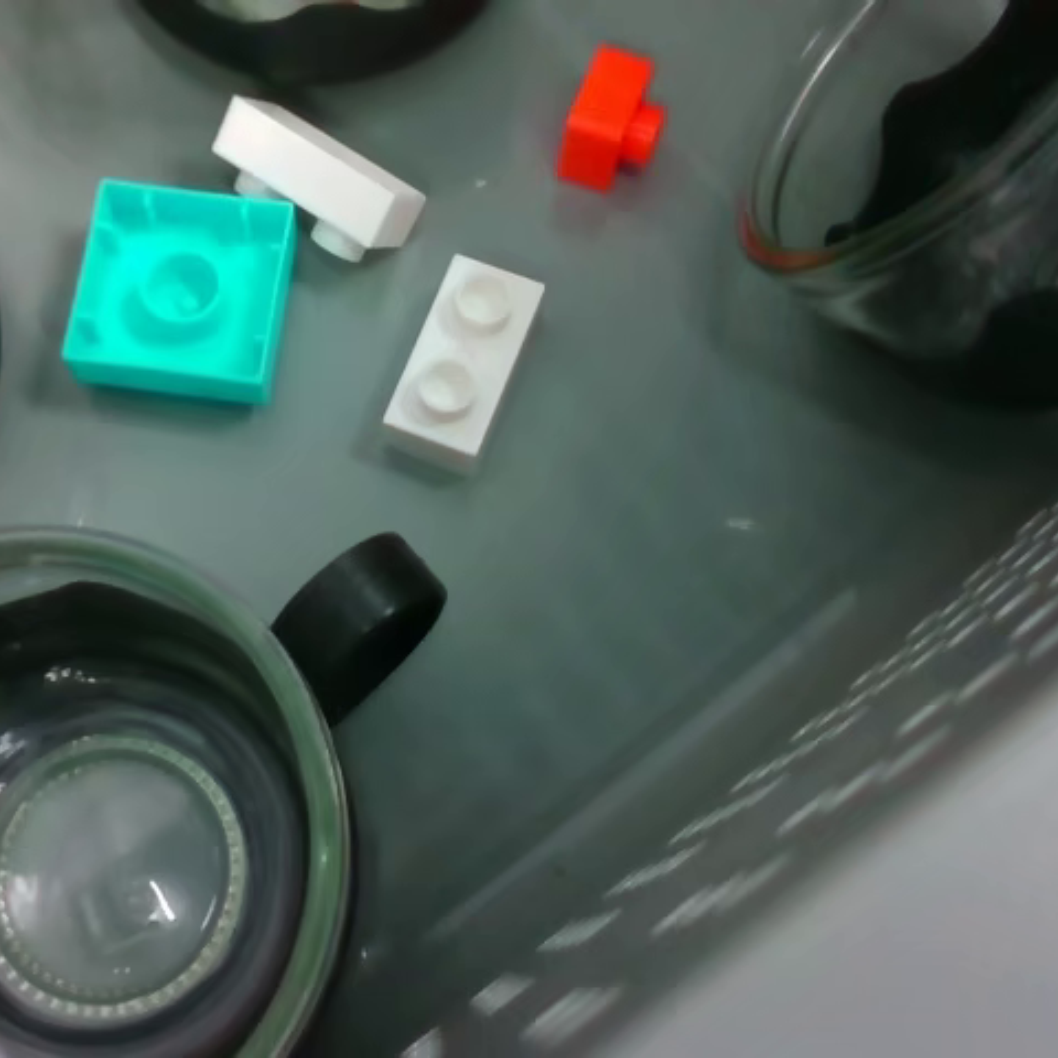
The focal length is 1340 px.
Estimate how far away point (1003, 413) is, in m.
0.211
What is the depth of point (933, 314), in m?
0.179
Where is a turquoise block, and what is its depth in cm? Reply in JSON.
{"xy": [179, 294], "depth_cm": 21.4}
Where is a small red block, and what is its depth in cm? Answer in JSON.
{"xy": [605, 115], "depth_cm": 21.4}
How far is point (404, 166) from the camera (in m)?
0.228
